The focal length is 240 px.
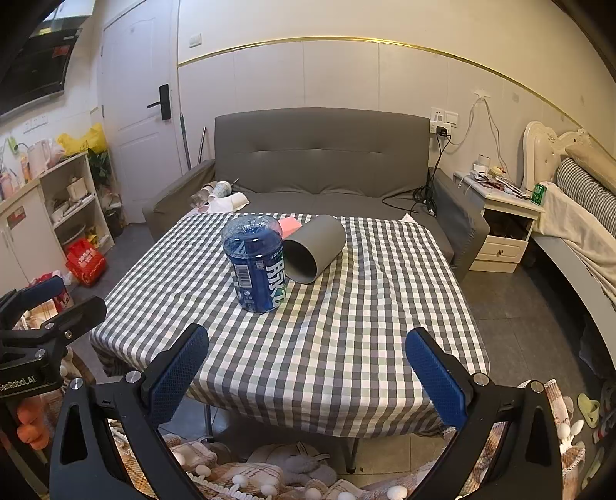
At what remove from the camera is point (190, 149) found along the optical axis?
1288mm

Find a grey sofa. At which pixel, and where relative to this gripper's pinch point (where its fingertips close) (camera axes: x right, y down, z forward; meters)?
(323,169), offset (0.076, -0.483, 1.008)

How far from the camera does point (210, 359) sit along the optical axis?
0.23m

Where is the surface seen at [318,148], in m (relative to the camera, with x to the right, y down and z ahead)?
(0.051, -0.548, 1.096)

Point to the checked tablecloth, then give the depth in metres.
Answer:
[346,319], 0.287 metres

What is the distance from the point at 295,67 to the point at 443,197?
3.268 feet

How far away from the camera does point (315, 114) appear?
1025 mm

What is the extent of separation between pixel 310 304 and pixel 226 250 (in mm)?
129

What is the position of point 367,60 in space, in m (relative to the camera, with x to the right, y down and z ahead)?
(0.306, -1.018, 0.875)

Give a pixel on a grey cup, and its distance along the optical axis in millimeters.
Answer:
(314,248), 310 millimeters

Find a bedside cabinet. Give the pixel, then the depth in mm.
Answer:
(504, 223), 1013 mm

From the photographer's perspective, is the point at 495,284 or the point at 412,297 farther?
the point at 495,284

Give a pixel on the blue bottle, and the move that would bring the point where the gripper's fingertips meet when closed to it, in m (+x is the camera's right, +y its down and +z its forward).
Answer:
(255, 264), offset (-0.057, -0.030, 0.121)

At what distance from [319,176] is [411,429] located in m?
1.13

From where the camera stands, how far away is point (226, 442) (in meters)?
0.53

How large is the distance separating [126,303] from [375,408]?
1.249 feet

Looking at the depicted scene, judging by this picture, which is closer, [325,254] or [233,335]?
[233,335]

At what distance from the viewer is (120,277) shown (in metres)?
1.14

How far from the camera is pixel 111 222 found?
4.896 feet

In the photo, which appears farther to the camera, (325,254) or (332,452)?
(332,452)

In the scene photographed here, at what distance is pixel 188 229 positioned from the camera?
487 millimetres

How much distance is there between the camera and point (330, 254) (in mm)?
338
